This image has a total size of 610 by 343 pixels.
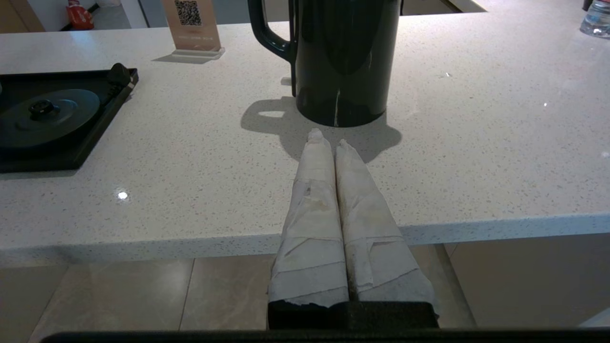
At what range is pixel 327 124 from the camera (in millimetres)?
432

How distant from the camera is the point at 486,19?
69.3 centimetres

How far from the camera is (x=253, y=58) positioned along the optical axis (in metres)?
0.58

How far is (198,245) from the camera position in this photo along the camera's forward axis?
0.31 meters

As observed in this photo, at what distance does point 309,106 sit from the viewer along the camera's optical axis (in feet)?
1.41

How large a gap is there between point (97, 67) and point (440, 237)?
649 millimetres

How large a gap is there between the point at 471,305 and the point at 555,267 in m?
0.43

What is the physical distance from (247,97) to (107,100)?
0.21 meters

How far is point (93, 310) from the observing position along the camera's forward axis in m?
1.11

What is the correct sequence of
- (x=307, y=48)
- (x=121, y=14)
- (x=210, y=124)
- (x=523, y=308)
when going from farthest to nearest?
(x=121, y=14) > (x=523, y=308) > (x=210, y=124) > (x=307, y=48)

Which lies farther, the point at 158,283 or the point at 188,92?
the point at 158,283

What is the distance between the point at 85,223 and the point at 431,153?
40.3cm

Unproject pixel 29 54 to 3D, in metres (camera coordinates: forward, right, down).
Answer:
(0.629, -0.570, -0.250)

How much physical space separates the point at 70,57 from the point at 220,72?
0.33 metres

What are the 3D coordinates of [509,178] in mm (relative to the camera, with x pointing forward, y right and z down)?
(358, 236, 3)

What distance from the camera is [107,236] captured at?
0.31m

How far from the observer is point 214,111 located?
0.46 metres

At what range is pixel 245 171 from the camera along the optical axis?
371 mm

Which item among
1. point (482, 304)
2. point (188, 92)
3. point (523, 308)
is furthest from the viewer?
point (482, 304)

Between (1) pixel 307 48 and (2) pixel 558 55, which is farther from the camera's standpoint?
(2) pixel 558 55

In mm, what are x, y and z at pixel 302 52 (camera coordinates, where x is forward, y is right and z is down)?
(392, -5, -156)

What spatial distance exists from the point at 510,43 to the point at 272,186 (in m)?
0.58

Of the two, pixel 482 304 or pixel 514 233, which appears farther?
pixel 482 304
